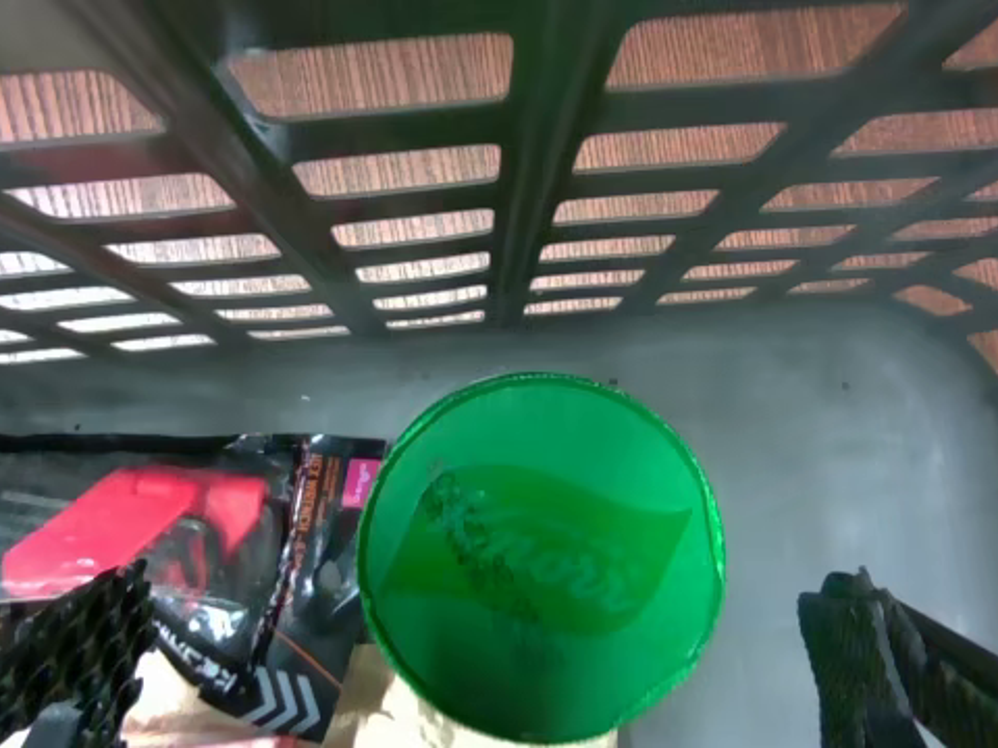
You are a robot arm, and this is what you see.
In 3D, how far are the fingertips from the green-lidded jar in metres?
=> 0.026m
